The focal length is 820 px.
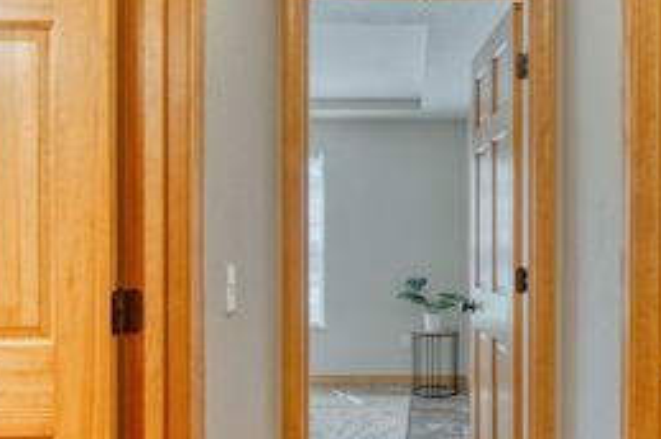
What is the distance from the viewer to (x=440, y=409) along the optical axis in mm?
6374

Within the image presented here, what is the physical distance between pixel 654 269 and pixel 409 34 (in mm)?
3136

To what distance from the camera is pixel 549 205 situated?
268 centimetres

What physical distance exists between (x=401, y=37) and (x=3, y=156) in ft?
11.0

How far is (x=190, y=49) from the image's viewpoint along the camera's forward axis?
173cm

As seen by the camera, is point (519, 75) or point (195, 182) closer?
point (195, 182)

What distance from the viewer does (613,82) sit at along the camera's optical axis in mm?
2006

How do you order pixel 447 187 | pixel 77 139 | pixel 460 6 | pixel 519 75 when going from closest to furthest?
pixel 77 139 < pixel 519 75 < pixel 460 6 < pixel 447 187

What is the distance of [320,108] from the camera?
7.16 m

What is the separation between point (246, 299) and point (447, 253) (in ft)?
17.3

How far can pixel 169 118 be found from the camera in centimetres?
172

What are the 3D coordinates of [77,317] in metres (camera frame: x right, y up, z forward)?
(-0.50, -0.20, 1.69)

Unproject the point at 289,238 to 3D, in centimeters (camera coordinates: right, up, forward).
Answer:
(-13, -7, 282)

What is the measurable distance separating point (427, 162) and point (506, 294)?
446 centimetres

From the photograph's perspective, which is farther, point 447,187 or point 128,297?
point 447,187

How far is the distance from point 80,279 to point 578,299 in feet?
4.90

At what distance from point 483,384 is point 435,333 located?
360cm

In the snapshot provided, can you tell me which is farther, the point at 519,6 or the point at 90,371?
the point at 519,6

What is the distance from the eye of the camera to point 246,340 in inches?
91.1

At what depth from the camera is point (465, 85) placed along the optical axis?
19.3ft

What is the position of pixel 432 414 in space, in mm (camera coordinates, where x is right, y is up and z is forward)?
(798, -1498, 6198)

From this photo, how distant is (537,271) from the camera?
2692 mm

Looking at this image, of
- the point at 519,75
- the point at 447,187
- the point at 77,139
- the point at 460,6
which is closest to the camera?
the point at 77,139
